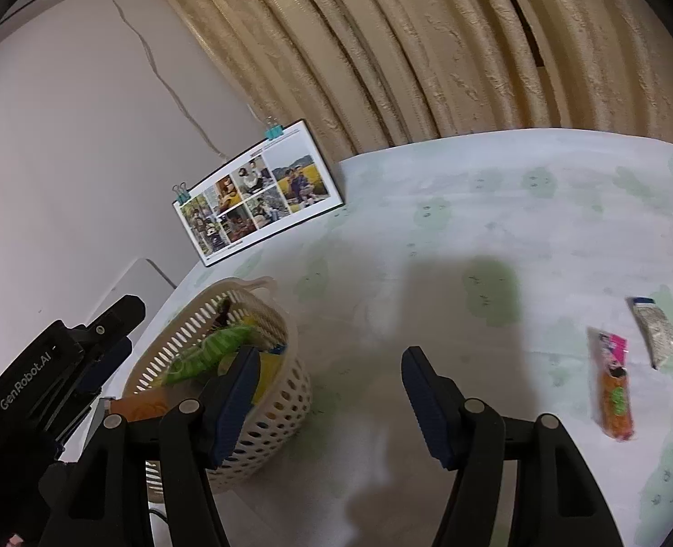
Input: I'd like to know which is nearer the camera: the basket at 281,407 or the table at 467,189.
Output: The basket
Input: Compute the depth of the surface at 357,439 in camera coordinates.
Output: 154 mm
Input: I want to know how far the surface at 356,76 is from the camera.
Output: 694 mm
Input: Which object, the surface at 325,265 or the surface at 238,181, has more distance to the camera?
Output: The surface at 238,181
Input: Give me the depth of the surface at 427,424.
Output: 73 mm
